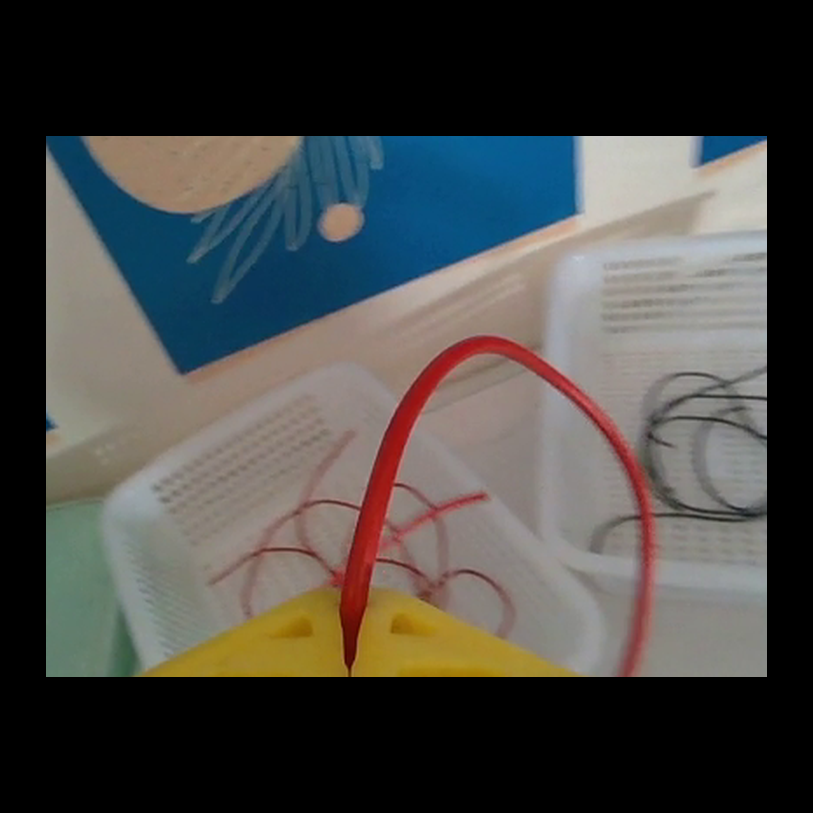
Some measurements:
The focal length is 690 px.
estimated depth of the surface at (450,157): 58cm.
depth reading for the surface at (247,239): 56cm.
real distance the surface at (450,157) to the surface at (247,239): 19cm.
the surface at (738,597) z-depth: 53cm.
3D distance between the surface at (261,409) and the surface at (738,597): 40cm.
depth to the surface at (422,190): 59cm.
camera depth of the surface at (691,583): 44cm.
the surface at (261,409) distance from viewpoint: 61cm.
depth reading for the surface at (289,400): 62cm.
